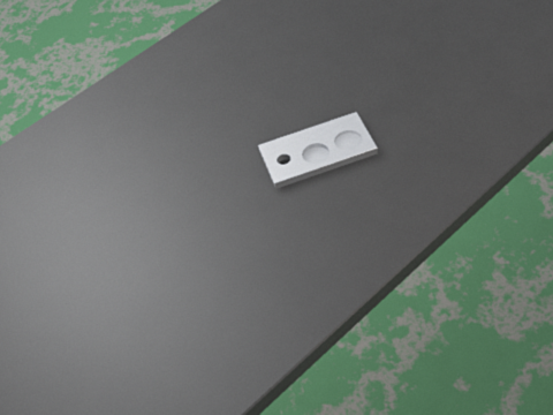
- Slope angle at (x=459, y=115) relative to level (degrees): 0°
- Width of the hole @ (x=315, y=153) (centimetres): 3.7 cm
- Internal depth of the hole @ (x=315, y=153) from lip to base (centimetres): 0.8 cm
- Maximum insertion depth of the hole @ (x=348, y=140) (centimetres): 0.5 cm
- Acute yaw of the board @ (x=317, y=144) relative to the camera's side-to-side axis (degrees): 17°
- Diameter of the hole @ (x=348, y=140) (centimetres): 3.8 cm
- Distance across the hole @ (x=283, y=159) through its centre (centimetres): 2.0 cm
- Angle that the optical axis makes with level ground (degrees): 50°
